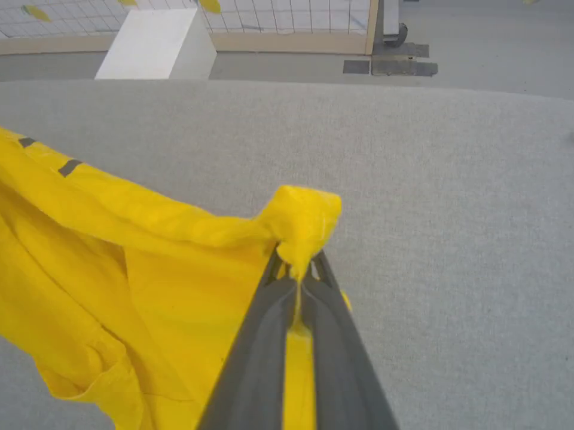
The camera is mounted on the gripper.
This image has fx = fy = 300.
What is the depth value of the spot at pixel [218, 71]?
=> roughly 907 millimeters
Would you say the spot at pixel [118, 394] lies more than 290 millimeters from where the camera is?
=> no
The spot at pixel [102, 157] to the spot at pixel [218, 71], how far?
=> roughly 662 millimeters
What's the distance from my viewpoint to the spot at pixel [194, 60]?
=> roughly 811 millimeters
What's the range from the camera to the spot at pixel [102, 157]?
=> roughly 360 millimeters
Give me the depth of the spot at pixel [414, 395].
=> roughly 236 millimeters
